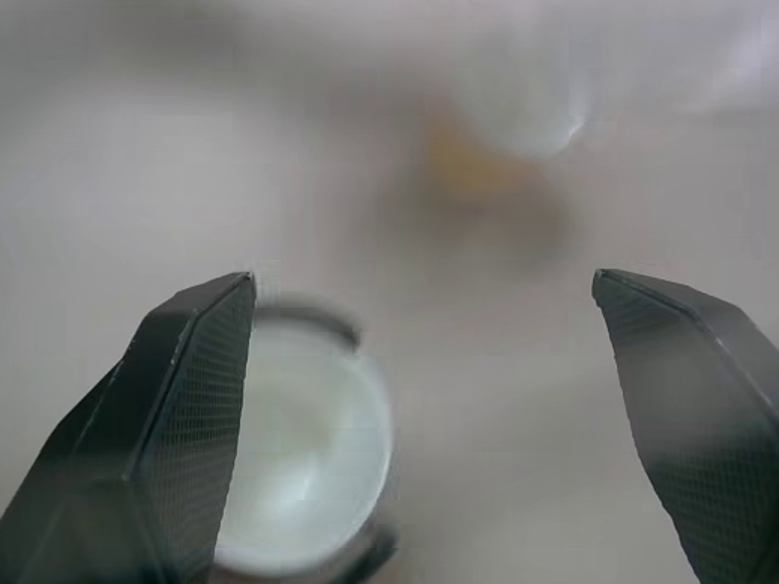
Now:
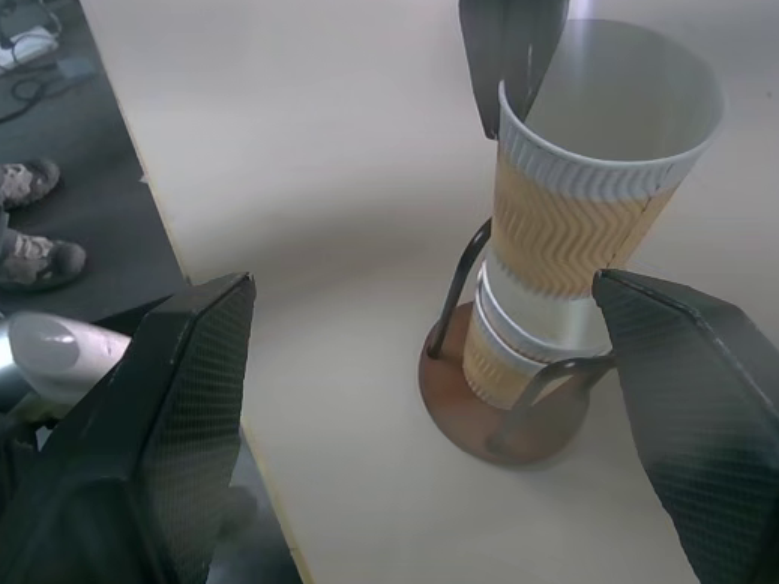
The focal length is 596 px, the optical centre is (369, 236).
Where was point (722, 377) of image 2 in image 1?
on the gripper
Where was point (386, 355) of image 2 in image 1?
hidden
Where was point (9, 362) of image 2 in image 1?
out of view
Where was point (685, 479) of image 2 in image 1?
on the gripper
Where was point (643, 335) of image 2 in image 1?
on the gripper
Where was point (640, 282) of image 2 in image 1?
on the gripper
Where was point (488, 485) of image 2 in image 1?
out of view
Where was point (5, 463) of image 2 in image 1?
out of view
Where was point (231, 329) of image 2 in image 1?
on the gripper
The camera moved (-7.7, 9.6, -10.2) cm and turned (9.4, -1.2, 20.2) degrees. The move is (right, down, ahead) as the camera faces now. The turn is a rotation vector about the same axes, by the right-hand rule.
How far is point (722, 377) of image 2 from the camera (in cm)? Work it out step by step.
In image 1: it moves with the camera, so can't triangulate
Depth: about 6.8 cm
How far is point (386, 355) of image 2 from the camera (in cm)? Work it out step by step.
In image 1: hidden, so can't triangulate
Depth: about 36.9 cm
